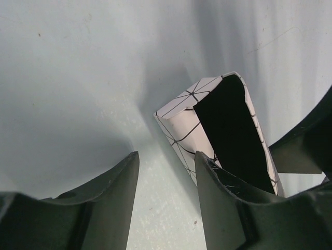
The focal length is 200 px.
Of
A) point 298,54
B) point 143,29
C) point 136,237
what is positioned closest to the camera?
point 143,29

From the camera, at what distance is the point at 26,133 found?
0.106 m

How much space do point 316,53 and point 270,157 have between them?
1.034 ft

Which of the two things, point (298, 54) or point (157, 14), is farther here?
point (298, 54)

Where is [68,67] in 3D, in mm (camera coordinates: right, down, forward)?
(-56, -33, 113)

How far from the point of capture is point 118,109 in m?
0.137

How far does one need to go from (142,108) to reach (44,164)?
0.071 m

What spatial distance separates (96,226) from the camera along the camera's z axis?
65 millimetres

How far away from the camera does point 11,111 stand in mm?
100

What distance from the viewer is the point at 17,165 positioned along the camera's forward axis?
0.346 feet

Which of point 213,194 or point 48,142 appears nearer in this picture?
point 213,194

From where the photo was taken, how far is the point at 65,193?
0.249ft

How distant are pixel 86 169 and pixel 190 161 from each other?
0.074m

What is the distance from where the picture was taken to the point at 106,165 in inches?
5.42

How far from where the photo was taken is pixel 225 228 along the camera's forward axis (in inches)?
2.77

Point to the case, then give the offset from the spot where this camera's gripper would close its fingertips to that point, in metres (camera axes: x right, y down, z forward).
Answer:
(181, 122), offset (0.011, -0.020, -0.013)

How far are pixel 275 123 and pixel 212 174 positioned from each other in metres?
0.238

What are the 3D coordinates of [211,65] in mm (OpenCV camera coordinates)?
(40, -57, 188)
